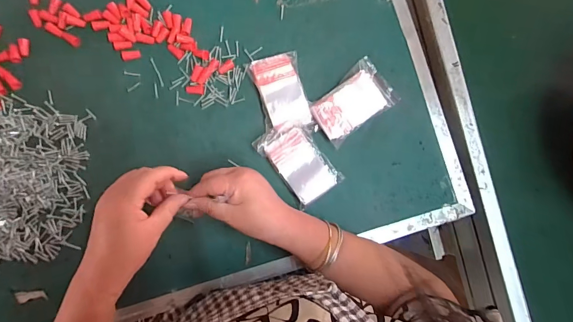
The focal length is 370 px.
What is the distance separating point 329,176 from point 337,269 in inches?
4.64

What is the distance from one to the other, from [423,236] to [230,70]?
0.426 m

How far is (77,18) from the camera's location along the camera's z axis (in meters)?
0.504

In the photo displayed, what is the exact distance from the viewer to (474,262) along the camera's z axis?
0.577 metres

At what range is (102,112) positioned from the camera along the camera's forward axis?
0.497 meters

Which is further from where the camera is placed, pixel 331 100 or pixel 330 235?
pixel 331 100

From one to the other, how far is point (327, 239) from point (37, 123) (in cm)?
40.4

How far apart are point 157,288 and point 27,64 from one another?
341 mm

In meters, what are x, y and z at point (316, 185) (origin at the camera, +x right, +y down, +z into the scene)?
(0.040, 0.033, 0.483)

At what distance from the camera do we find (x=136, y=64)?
50.2cm

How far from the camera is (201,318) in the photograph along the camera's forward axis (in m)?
0.389

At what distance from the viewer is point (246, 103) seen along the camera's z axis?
50.4 centimetres

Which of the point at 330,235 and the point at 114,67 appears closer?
the point at 330,235

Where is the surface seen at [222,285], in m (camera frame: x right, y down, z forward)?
(-0.082, 0.160, 0.477)

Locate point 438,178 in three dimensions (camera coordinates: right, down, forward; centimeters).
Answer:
(21.3, 2.5, 51.0)

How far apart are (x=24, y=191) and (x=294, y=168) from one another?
0.343 metres

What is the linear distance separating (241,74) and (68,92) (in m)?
0.230

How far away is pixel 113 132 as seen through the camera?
0.495 m

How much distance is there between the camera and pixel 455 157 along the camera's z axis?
20.23 inches

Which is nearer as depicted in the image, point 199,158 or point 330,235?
point 330,235

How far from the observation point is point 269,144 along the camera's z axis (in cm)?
48.5
